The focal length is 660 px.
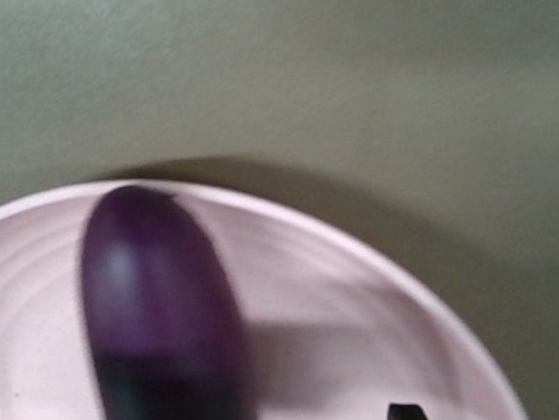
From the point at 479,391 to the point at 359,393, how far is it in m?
0.031

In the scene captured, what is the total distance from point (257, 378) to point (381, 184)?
63 mm

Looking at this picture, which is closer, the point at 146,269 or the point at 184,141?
the point at 146,269

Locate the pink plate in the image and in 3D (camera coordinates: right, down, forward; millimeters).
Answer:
(366, 322), at (22, 28, 170)

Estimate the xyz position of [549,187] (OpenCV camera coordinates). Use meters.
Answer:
(0.066, -0.006, 0.165)

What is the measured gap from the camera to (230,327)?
0.140 meters

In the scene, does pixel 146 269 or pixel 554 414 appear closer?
pixel 146 269

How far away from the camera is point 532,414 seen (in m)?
0.184

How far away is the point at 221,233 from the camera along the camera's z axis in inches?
6.52

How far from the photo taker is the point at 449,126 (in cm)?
16.2

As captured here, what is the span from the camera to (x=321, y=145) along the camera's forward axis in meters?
0.166

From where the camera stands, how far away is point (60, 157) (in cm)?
17.5

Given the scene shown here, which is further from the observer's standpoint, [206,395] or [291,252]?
[291,252]

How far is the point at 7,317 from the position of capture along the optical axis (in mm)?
186

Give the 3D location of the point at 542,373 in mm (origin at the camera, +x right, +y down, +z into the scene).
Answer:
(70, 43, 180)

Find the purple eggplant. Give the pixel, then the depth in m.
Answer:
(162, 390), 0.136 m

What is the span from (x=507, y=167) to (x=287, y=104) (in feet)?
0.182

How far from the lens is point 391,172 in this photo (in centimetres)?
16.7

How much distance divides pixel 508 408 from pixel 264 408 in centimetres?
6.4
